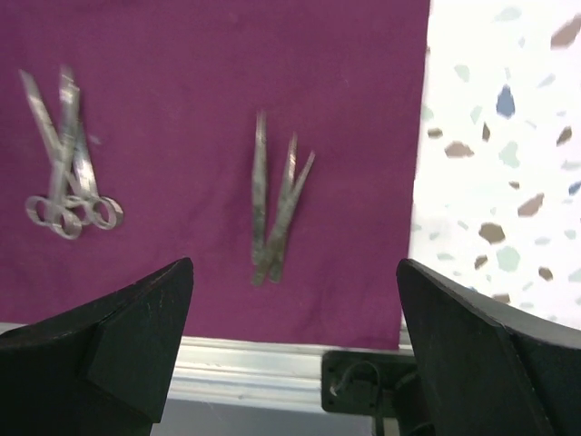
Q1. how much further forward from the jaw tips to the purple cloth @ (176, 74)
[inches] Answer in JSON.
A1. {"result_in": 7.1}

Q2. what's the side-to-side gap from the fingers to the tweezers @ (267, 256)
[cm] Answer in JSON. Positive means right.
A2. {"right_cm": -2.5}

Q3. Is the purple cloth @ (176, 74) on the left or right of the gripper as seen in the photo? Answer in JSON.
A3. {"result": "left"}

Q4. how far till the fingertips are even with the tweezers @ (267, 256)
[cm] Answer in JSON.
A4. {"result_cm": 9.5}

